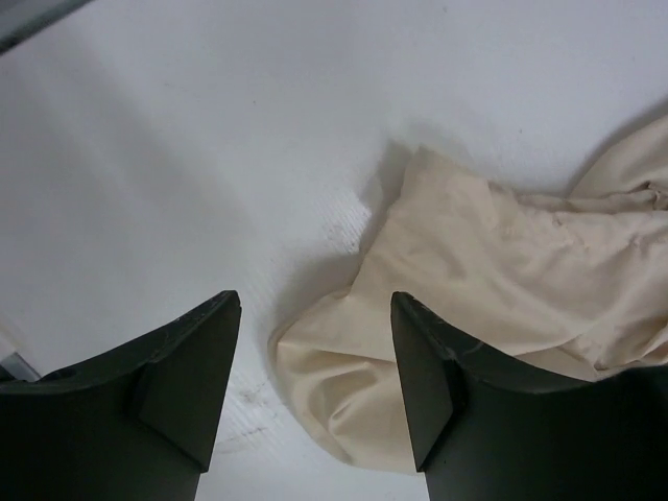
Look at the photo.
I'd like the distance from the camera to point (524, 474). Measure in cm. Digits only.
=> 5.6
Distance between point (315, 280) and point (331, 33) please
Measure in cm. Digits only.
=> 15.4
If I'm looking through this camera, how far away is point (331, 33), in cm? Digits only.
=> 24.5
Camera-to-point (172, 106) range, in cm? Digits only.
=> 23.5
What's the length of the vector from point (213, 120) to point (172, 106), in cm? Digits only.
=> 2.4
how far away is point (213, 120) from the camera in this shot
Measure in cm. Digits only.
=> 24.1
